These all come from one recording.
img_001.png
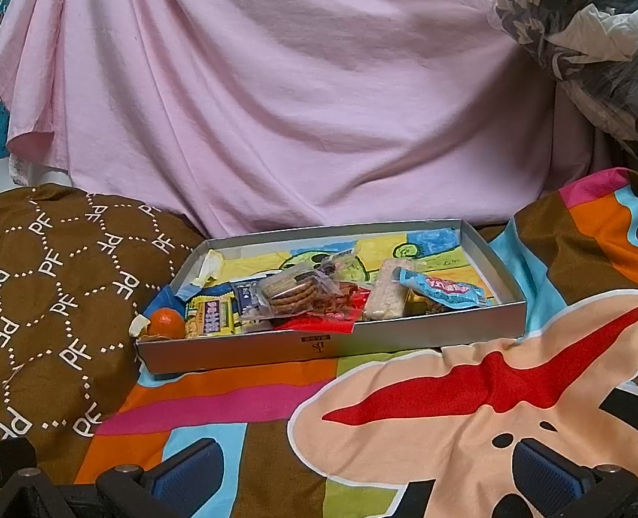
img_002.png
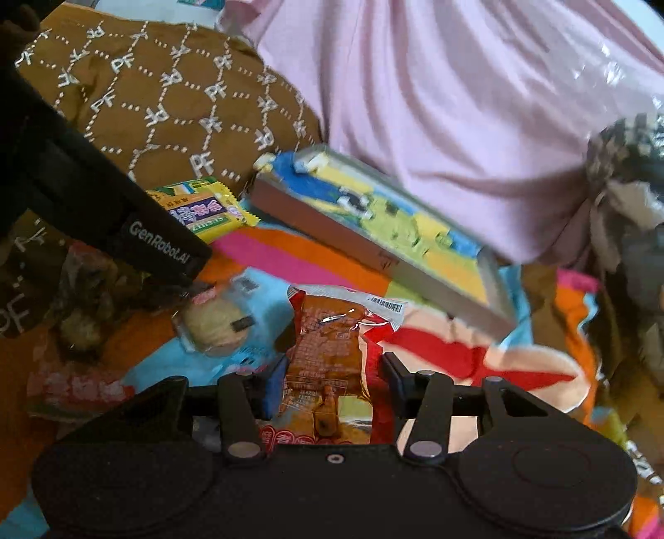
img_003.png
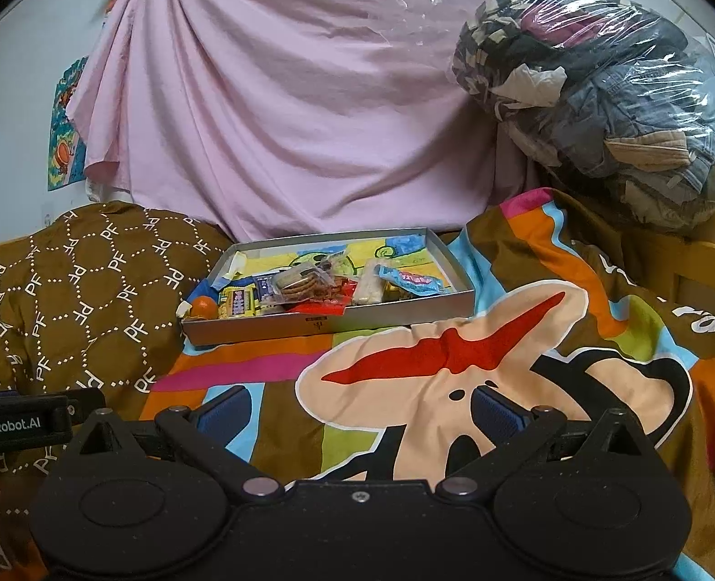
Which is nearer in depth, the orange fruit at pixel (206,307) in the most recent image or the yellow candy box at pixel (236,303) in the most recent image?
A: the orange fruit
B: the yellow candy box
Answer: A
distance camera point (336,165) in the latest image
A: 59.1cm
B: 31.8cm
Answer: A
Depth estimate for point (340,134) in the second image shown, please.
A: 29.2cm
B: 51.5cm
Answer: B
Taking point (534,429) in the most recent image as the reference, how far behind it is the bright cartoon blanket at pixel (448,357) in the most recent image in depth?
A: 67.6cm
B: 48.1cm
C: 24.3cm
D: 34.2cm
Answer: C
